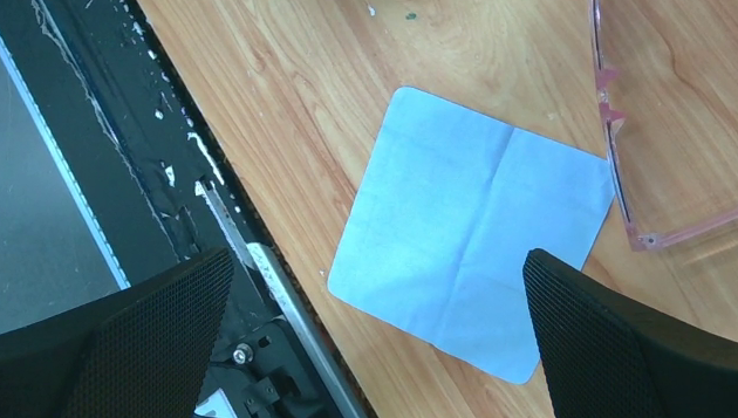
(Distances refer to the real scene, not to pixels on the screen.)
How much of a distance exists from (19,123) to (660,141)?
1.531 ft

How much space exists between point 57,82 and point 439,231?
321 mm

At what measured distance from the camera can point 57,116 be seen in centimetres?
40.2

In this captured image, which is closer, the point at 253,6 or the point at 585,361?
the point at 585,361

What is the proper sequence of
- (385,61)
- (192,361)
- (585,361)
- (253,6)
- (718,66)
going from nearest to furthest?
(585,361) → (192,361) → (718,66) → (385,61) → (253,6)

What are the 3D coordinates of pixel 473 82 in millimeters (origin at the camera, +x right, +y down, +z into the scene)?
(59, -71, 277)

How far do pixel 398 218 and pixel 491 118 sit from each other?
0.261ft

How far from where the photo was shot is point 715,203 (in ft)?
0.779

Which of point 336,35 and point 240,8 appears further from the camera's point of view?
point 240,8

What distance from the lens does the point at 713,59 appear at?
0.757 ft

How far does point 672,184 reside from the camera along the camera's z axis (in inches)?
9.60

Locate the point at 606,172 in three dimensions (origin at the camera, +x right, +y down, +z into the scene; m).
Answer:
(0.124, -0.019, 0.255)

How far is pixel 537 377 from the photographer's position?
281mm

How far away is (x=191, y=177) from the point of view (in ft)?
1.186

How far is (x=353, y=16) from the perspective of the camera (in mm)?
301

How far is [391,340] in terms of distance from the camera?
0.313 metres

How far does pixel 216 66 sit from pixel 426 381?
247 millimetres

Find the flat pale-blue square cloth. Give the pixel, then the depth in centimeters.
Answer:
[466,246], 28.8 centimeters
